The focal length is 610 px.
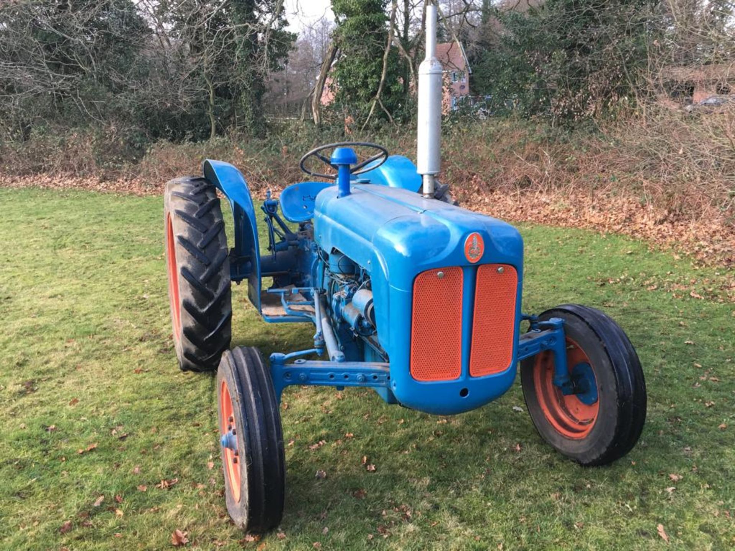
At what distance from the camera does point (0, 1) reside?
495 inches

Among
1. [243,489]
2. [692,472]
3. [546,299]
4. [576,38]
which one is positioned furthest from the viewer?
[576,38]

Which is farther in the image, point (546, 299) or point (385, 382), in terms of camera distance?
point (546, 299)

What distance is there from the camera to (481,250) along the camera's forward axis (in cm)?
220

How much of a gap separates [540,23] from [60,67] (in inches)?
420

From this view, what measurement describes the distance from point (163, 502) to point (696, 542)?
6.80 ft

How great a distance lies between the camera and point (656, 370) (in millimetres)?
3660

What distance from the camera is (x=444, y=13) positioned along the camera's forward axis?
13305mm

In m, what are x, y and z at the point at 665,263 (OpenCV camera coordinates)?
(3.01, -0.12, 6.15)

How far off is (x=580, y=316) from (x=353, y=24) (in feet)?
37.8

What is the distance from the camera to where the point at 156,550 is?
2.23m

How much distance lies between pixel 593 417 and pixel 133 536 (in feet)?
6.59

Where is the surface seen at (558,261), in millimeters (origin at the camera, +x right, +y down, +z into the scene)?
(1998, -150, 6355)

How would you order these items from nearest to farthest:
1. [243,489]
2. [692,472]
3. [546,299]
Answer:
1. [243,489]
2. [692,472]
3. [546,299]

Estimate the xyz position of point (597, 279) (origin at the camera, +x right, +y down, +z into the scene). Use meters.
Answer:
(2.16, 0.03, 5.69)

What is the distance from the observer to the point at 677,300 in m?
5.03

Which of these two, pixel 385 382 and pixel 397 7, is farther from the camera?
pixel 397 7

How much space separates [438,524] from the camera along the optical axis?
236 centimetres

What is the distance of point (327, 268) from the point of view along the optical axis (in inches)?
132

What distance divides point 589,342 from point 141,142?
13140 millimetres

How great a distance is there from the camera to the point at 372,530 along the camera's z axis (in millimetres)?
2332

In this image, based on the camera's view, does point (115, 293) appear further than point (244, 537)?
Yes

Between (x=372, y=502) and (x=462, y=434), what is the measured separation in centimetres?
69
